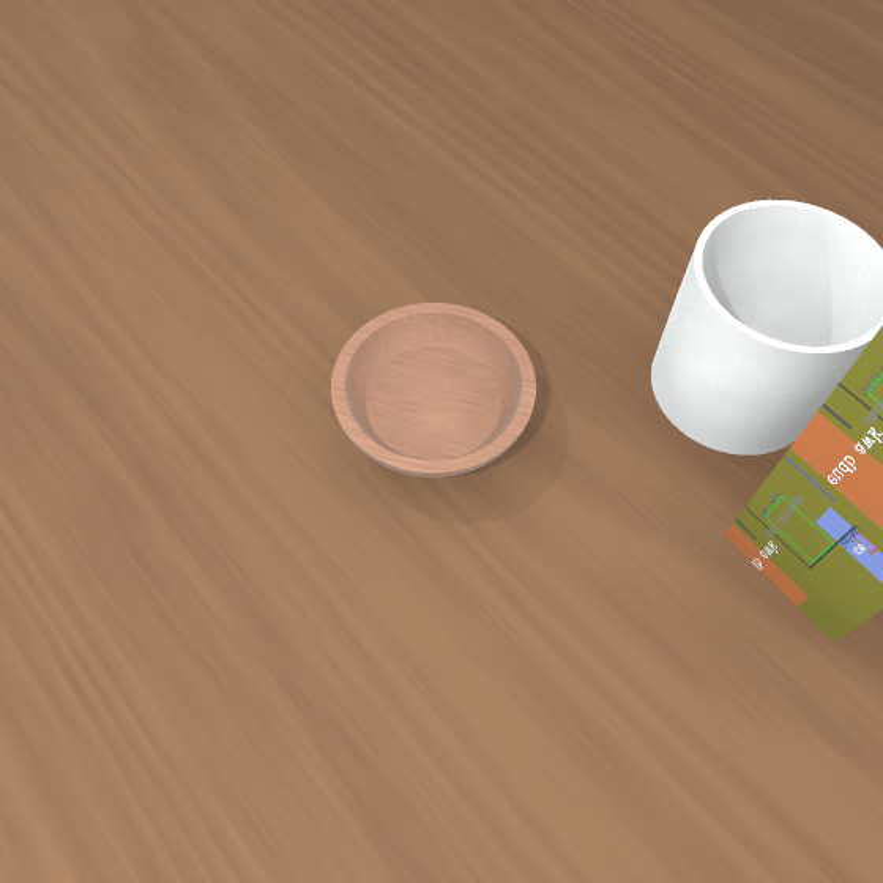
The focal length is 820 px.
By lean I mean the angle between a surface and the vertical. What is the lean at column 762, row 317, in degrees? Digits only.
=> 2
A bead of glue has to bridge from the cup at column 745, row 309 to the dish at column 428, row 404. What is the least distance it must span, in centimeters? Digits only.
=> 4.0
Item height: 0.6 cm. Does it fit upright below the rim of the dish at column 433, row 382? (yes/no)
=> yes
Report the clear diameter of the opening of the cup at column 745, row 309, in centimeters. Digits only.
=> 5.0
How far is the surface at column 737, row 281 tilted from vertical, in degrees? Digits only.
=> 1
